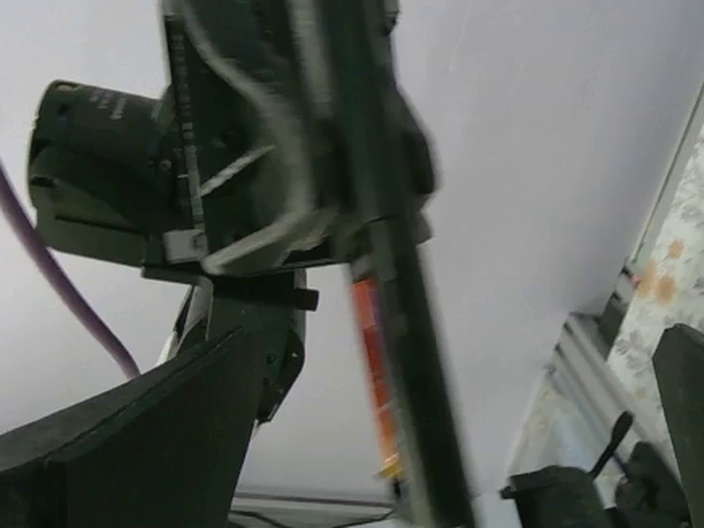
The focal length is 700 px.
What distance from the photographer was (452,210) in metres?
0.71

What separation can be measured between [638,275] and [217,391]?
0.62 metres

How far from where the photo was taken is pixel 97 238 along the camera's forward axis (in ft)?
0.98

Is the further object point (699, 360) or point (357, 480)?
point (357, 480)

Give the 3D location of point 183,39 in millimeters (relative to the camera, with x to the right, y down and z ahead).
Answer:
(-49, -67, 216)

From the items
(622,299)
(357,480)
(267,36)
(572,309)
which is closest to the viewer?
(267,36)

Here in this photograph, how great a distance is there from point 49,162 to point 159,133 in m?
0.04

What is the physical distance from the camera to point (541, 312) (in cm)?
77.5

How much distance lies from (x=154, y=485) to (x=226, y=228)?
4.44 inches

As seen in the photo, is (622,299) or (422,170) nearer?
(422,170)

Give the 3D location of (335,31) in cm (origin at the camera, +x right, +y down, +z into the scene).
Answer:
(-0.3, -4.7, 14.4)

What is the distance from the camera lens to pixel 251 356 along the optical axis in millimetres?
148

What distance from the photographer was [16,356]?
2.502 feet

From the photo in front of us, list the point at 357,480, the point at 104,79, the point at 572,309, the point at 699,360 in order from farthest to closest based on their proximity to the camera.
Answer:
1. the point at 357,480
2. the point at 572,309
3. the point at 104,79
4. the point at 699,360

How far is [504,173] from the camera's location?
2.302 feet

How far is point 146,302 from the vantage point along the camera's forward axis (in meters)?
0.75

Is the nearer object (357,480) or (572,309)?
(572,309)

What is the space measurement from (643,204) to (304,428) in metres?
0.46

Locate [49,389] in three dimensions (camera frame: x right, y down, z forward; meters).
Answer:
(-0.310, 0.131, 0.783)

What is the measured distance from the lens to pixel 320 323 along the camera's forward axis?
75.8 cm

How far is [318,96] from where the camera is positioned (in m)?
0.15

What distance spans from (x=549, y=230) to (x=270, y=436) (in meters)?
0.39

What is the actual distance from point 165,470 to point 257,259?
85 mm
